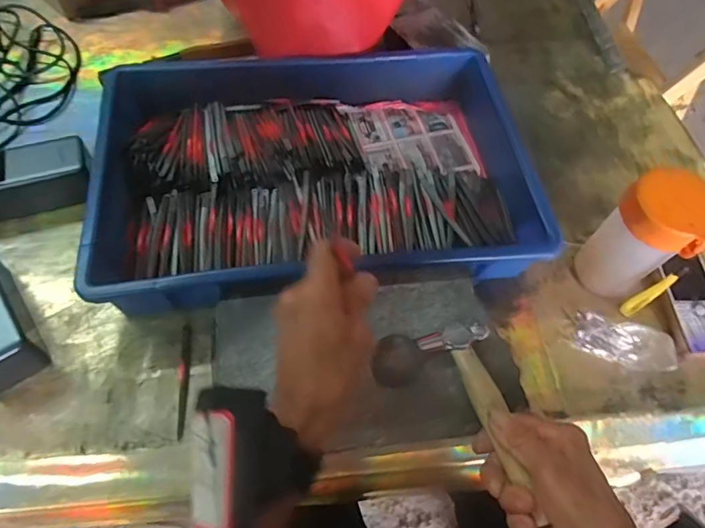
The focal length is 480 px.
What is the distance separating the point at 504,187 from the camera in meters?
0.517

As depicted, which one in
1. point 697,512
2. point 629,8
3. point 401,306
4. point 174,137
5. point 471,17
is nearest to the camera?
point 401,306

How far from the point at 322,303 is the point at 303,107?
13.98 inches

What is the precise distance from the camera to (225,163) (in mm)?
510

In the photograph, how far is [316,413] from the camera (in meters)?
0.270

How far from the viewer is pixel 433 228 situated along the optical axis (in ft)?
1.597

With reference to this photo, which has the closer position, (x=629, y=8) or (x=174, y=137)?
(x=174, y=137)

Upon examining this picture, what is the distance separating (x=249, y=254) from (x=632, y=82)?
0.557 metres

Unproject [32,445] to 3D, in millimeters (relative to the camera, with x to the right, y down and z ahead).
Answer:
(-265, 151, 392)

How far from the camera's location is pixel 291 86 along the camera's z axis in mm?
568

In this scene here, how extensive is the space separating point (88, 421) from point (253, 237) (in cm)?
21.6

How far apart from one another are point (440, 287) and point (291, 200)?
6.71 inches

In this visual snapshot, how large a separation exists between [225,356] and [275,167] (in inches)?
8.46

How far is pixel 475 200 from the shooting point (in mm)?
505

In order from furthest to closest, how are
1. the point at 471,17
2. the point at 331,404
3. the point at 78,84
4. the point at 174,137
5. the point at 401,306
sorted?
the point at 471,17
the point at 78,84
the point at 174,137
the point at 401,306
the point at 331,404

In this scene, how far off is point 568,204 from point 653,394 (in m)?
0.221

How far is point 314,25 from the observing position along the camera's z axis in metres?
0.519

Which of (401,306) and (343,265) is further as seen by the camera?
(401,306)

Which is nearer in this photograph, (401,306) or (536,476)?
(536,476)

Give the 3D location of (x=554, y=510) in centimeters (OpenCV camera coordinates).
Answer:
(12.4, 15.1, 30.0)

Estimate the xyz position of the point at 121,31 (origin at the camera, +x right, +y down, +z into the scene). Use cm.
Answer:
(-31.7, -31.7, 65.0)

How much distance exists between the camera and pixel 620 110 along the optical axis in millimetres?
632

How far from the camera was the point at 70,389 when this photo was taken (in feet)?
1.370
